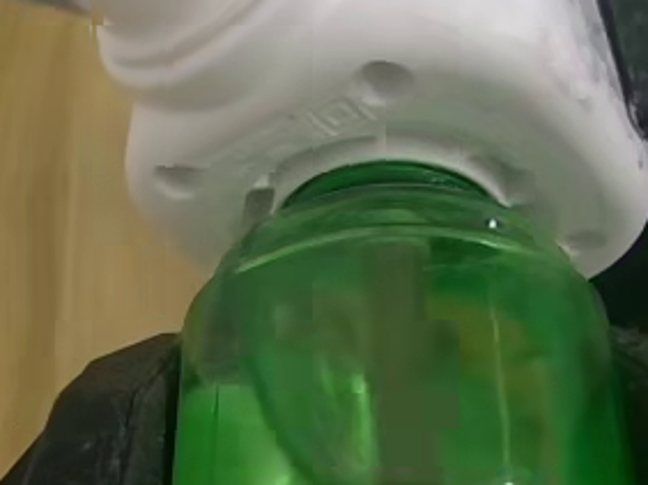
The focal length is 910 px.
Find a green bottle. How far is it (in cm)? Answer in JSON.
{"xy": [400, 437], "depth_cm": 6.9}
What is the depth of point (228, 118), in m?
0.088
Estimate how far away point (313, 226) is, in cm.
7.8
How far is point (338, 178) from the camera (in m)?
0.093
